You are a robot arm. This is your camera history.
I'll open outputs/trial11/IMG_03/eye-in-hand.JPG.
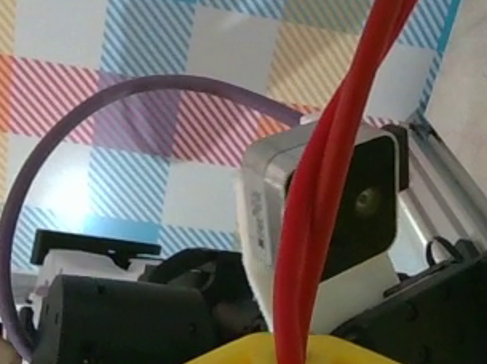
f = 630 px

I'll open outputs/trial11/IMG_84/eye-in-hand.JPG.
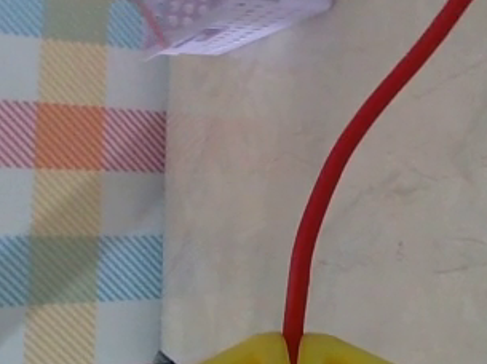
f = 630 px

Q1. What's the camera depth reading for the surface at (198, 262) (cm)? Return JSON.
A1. {"estimate_cm": 71}

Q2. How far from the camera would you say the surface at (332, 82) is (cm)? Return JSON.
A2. {"estimate_cm": 44}

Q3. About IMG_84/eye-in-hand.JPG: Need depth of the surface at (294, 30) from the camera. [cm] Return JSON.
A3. {"estimate_cm": 50}

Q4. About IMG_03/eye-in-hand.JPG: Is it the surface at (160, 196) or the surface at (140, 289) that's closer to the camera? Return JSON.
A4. {"estimate": "surface at (140, 289)"}

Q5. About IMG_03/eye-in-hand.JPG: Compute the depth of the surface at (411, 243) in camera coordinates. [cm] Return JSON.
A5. {"estimate_cm": 63}

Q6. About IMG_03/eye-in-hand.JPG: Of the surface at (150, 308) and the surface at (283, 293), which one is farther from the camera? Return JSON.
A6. {"estimate": "surface at (150, 308)"}

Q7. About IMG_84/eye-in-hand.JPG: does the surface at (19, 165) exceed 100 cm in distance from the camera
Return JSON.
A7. {"estimate": false}

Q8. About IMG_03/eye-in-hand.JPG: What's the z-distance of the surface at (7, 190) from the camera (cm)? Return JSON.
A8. {"estimate_cm": 72}

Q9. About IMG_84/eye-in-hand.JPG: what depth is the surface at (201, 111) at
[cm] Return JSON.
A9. {"estimate_cm": 71}

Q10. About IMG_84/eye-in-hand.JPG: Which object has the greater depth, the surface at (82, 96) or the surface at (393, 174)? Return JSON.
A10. {"estimate": "surface at (82, 96)"}

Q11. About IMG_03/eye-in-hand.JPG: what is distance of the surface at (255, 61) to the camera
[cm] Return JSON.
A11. {"estimate_cm": 66}

